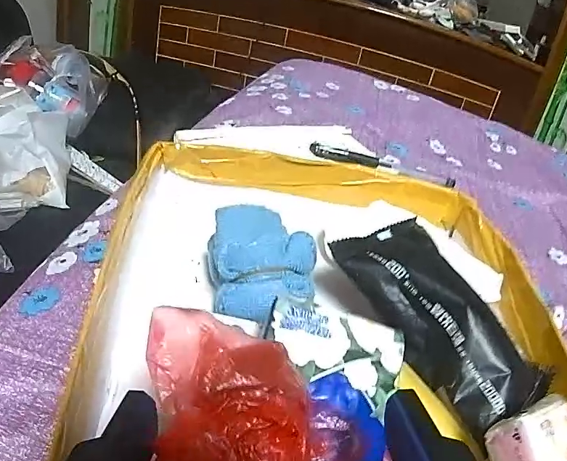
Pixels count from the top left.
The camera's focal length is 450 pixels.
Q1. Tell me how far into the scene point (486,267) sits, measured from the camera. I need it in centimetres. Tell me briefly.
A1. 27.2cm, roughly.

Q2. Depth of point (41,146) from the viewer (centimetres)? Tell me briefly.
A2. 80.7cm from the camera.

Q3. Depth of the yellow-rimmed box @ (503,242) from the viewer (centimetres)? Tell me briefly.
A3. 27.0cm, roughly.

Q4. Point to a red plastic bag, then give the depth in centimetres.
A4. (231,460), 8.8cm

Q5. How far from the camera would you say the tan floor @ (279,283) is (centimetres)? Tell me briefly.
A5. I can't answer that: there isn't a tan floor in the photo.

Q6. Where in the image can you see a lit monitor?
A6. I don't see the lit monitor anywhere in the frame.

